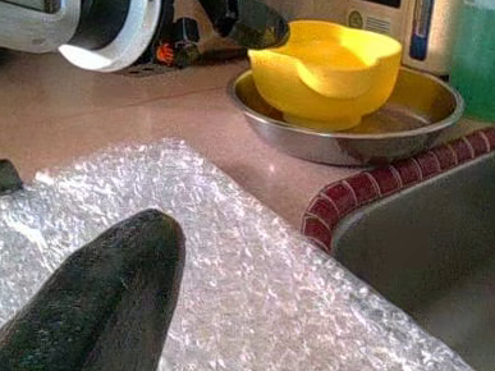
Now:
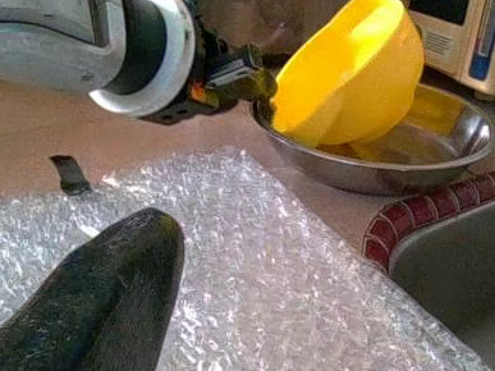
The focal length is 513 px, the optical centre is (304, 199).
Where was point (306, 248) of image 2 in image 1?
[240, 228]
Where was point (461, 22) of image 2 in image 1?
[397, 4]
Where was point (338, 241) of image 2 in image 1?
[272, 218]
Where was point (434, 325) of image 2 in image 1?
[365, 290]
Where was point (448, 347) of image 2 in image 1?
[378, 309]
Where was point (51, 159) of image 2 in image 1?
out of view
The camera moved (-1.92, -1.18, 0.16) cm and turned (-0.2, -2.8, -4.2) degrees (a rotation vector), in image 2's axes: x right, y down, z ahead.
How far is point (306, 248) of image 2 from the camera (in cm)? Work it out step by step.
Same point in image 1: (240, 228)
Lens distortion: small
Without the rotation = (240, 228) rotated by (0.2, 2.8, 4.2) degrees = (263, 222)
Disparity in x = 263 - 306 = -43 px
Pixels from centre = 263 - 304 = -41 px
Depth = (focal length · move right - pixels from centre · move ahead) / disparity = (513 · (-1.92) - (-41) · 0.16) / (-43) = (-984.96 - (-6.56)) / (-43) = -978.4 / (-43) = 22.8 cm
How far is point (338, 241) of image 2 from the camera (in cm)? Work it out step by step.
Same point in image 1: (272, 218)
Lens distortion: small
Without the rotation = (272, 218) rotated by (0.2, 2.8, 4.2) degrees = (296, 215)
Disparity in x = 296 - 338 = -42 px
Pixels from centre = 296 - 304 = -8 px
Depth = (focal length · move right - pixels from centre · move ahead) / disparity = (513 · (-1.92) - (-8) · 0.16) / (-42) = (-984.96 - (-1.28)) / (-42) = -983.68 / (-42) = 23.4 cm
